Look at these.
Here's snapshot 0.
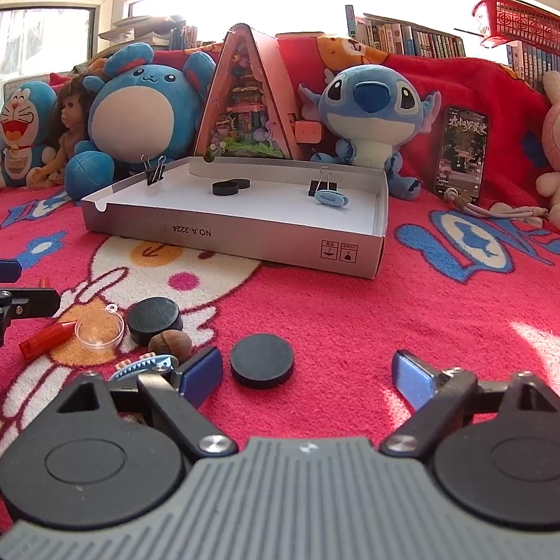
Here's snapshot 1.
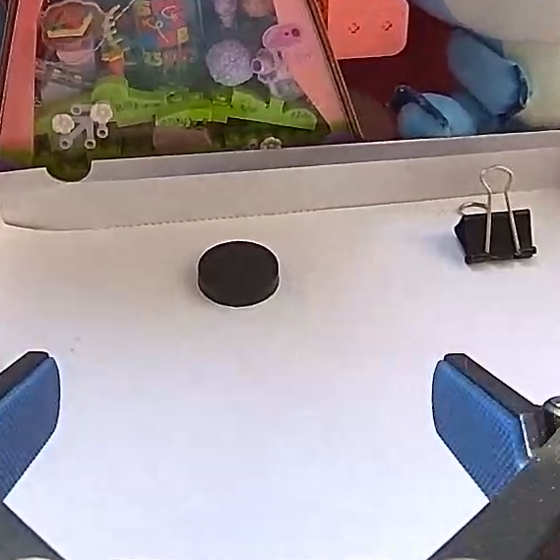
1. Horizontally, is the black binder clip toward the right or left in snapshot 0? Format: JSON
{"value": "left"}
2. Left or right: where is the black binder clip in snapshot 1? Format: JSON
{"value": "right"}
